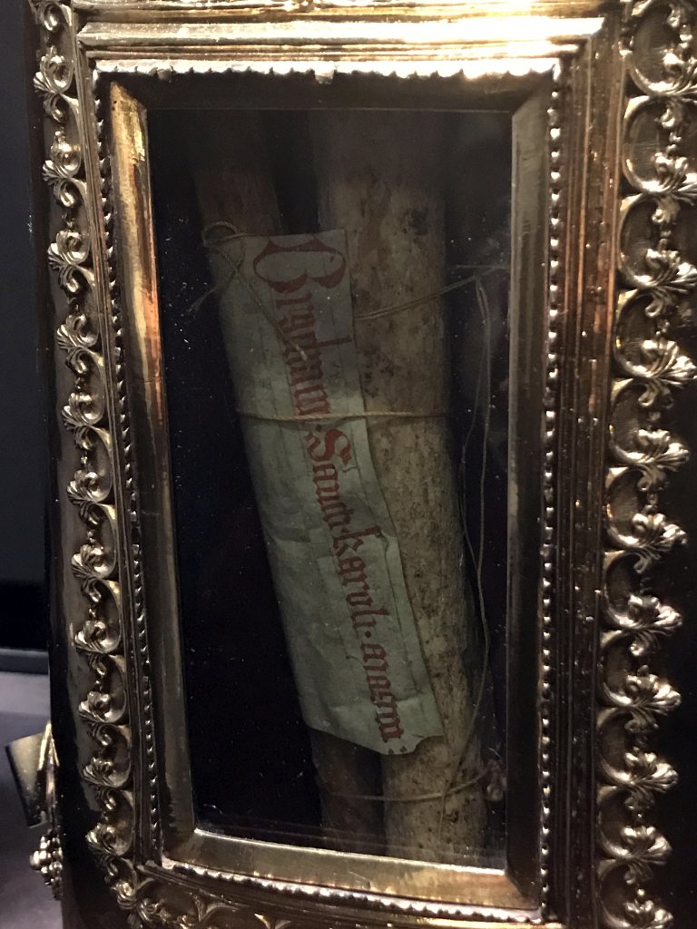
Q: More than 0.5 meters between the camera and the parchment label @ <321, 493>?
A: nope
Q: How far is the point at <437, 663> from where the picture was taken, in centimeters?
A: 23.6 centimeters
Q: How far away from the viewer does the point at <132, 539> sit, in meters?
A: 0.237 meters
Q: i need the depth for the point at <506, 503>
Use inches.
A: 8.8 inches
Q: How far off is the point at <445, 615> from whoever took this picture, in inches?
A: 9.2 inches
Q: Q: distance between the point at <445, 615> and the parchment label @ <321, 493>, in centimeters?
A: 3.0 centimeters
